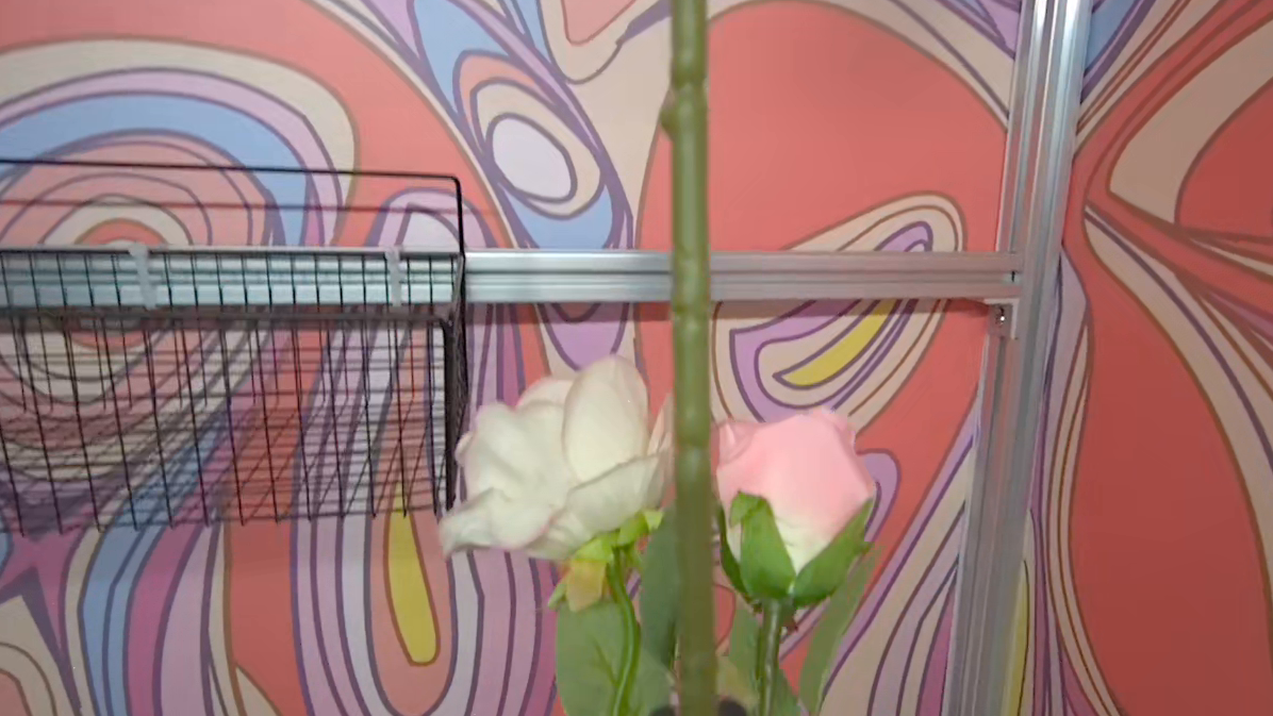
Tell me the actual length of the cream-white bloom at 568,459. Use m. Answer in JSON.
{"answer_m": 0.073}
